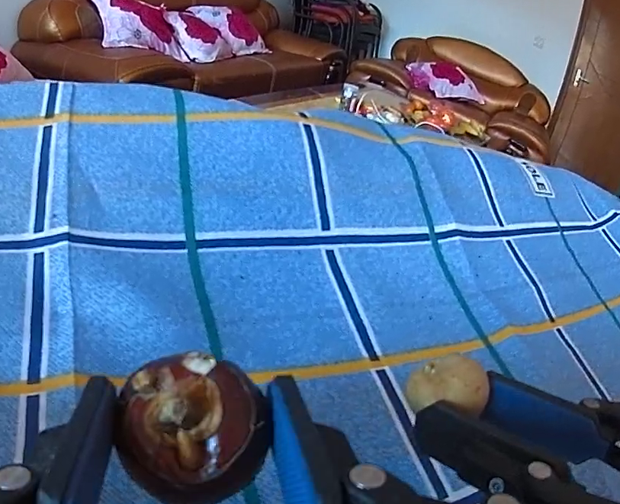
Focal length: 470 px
Operator: In terms of distance from the camera, by what margin does the spot at x=418, y=397 exceed the spot at x=218, y=395, in centimetres? A rough figure will do.
Robot: Something like 5 centimeters.
Operator: In terms of distance from the camera, by what margin does the spot at x=62, y=27 exceed the spot at x=305, y=133, in centimetres? A rough figure will do.
Robot: Something like 159 centimeters.
Operator: Can you tell if the spot at x=322, y=345 is more than 11 centimeters away from the camera?
Robot: Yes
Operator: Say whether the spot at x=449, y=335 is located less than 50 centimeters from the camera that shot this.
Robot: Yes
Operator: How far off is the spot at x=165, y=45 from whoever took this picture, in centimetres? A rough figure will do.
Robot: Looks like 208 centimeters.
Operator: I want to know how far the spot at x=165, y=45 is from the spot at x=218, y=395. Measure in centimetres. A rough figure will do.
Robot: I'd say 234 centimeters.
